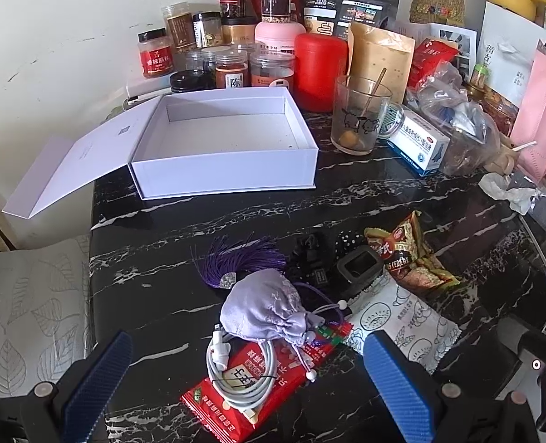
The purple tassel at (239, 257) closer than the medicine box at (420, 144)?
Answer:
Yes.
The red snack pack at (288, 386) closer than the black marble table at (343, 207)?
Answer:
Yes.
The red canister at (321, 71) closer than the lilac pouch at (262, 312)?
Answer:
No.
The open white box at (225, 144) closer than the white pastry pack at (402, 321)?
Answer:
No.
